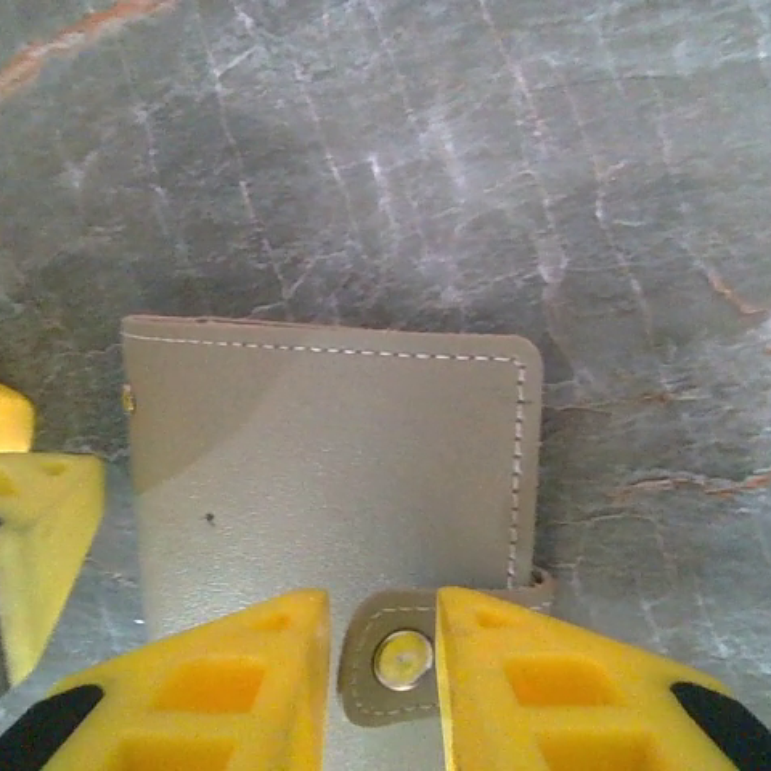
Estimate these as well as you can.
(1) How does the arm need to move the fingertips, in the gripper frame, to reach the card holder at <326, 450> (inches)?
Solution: Left: 0.4 inches; up: 0.6 inches; forward: 0.9 inches.
